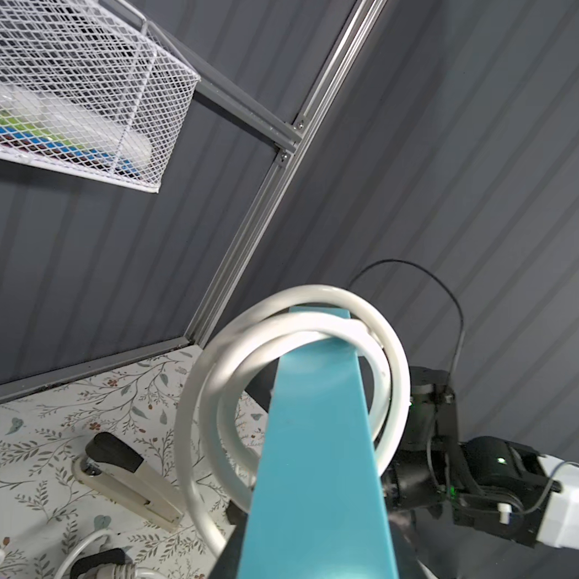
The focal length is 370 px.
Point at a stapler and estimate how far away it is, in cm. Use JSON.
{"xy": [113, 470], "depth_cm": 45.4}
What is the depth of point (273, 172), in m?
0.714
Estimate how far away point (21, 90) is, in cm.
27.4
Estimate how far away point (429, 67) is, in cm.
61.1
